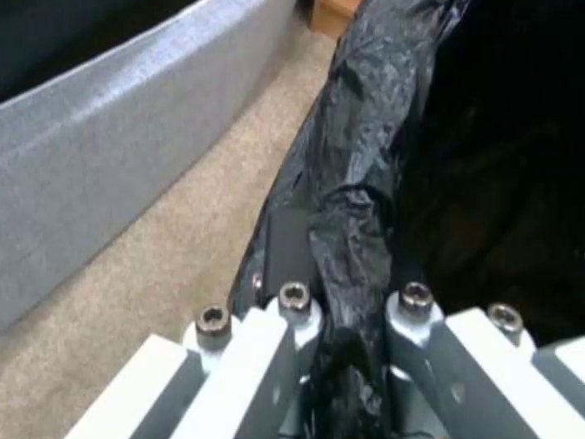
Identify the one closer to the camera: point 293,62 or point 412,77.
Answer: point 412,77
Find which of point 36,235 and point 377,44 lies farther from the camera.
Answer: point 36,235
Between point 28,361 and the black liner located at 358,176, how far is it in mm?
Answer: approximately 451 mm
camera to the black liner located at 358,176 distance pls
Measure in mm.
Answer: approximately 114 mm
